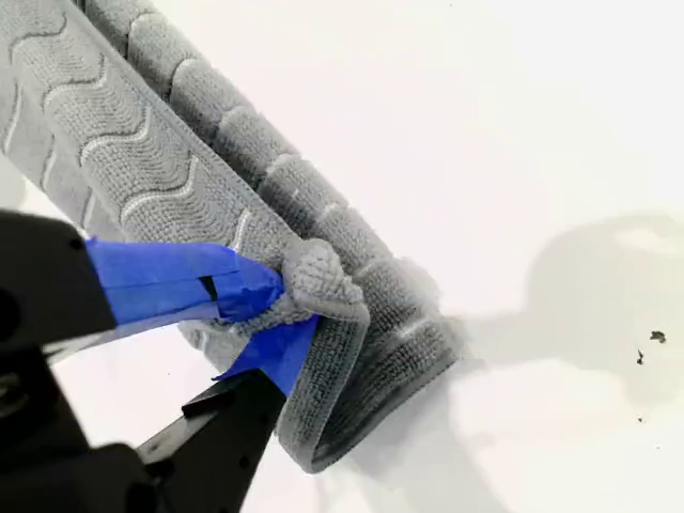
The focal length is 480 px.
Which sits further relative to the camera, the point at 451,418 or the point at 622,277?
the point at 451,418

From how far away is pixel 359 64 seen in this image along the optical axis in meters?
0.16

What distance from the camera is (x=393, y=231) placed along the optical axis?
0.567ft

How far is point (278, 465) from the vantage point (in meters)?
0.23

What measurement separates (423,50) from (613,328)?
10.5cm

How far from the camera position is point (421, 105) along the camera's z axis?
0.16 meters

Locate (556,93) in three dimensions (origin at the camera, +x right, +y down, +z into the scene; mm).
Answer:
(60, -46, 139)

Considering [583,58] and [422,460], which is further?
[422,460]

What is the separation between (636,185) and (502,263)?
4.4 centimetres

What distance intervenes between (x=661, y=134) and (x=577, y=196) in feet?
0.09

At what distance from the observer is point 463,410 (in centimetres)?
18.3

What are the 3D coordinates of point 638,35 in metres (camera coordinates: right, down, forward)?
(0.077, -0.058, 0.127)

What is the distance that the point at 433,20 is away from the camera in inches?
5.80

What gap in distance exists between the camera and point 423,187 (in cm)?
16.3

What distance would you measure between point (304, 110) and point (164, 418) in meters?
0.17

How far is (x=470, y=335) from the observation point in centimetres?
17.3

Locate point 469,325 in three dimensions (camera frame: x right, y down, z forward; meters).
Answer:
(0.044, 0.025, 0.172)

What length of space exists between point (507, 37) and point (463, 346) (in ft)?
0.34

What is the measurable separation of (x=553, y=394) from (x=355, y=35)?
5.43 inches

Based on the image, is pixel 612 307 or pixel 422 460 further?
pixel 422 460

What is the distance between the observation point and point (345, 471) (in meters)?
0.22
